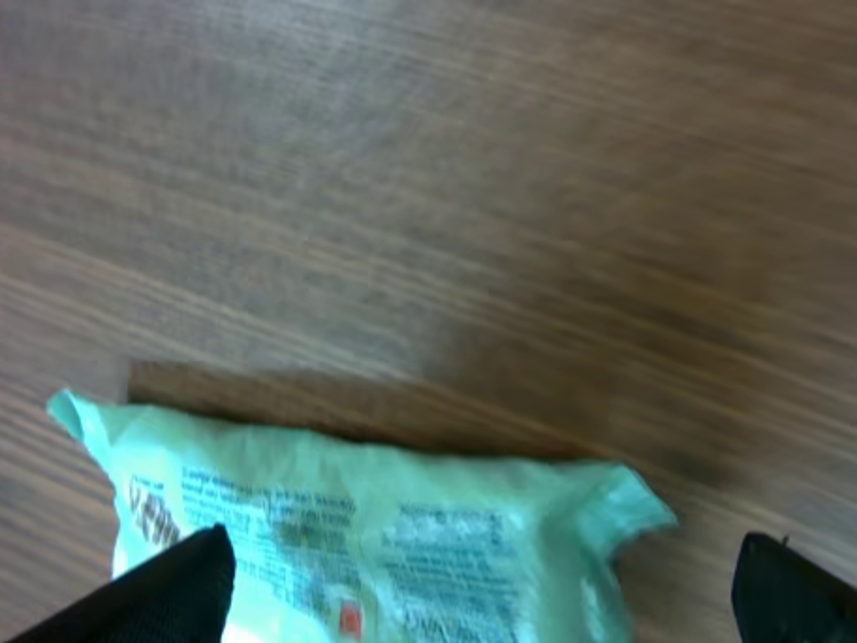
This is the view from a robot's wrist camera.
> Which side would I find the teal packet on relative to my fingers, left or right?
left
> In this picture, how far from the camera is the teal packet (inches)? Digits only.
4.3
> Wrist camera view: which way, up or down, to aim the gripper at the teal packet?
down
